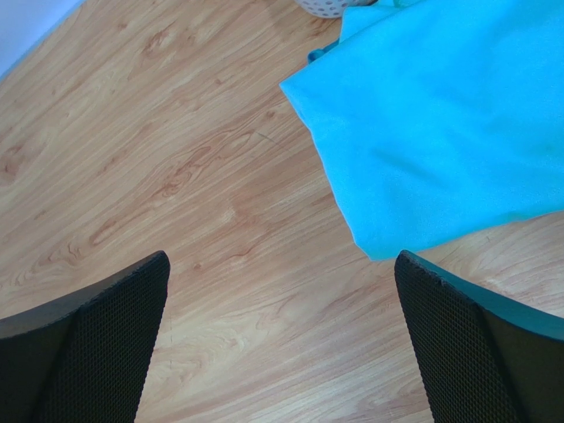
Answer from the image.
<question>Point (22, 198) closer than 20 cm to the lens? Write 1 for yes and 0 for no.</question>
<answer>0</answer>
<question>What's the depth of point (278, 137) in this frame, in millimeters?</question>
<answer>395 mm</answer>
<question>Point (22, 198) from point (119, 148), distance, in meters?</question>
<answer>0.197 m</answer>
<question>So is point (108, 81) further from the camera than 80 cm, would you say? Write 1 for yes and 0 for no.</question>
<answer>0</answer>
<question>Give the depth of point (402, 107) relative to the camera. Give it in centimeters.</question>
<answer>29.8 cm</answer>
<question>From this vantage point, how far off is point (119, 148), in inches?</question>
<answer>19.2 in</answer>
